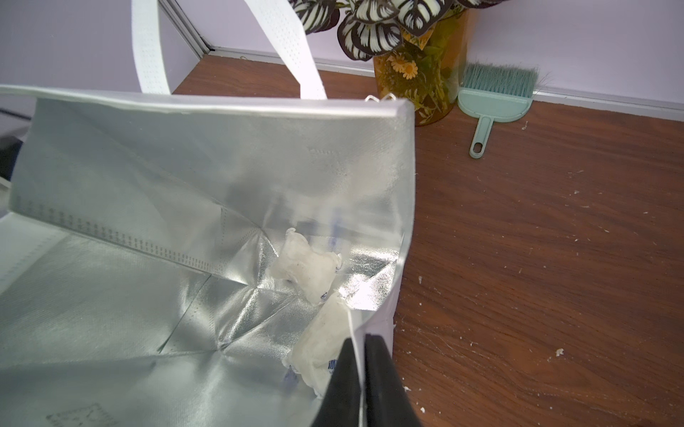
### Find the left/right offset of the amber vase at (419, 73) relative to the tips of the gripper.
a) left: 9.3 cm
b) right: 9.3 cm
b)

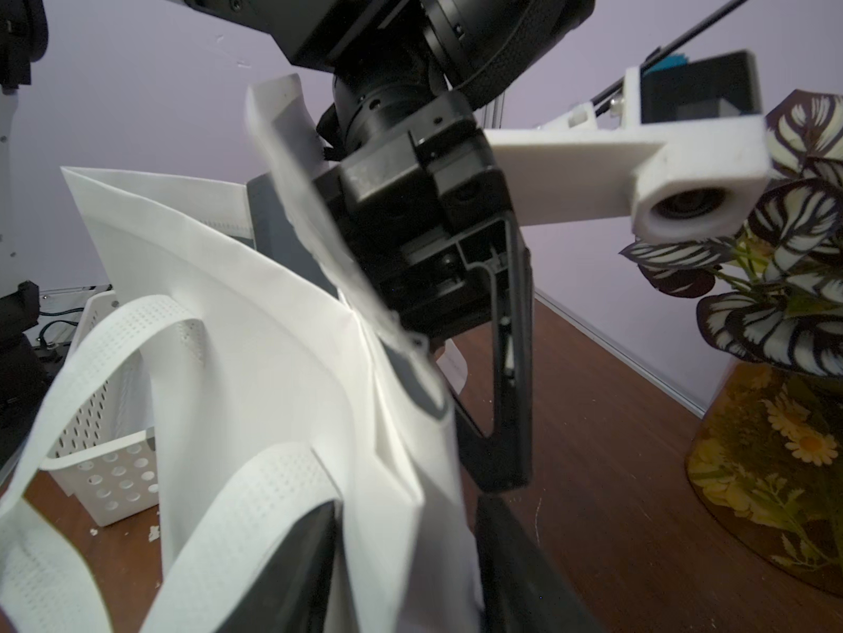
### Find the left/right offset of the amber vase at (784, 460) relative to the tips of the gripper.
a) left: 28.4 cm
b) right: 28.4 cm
b)

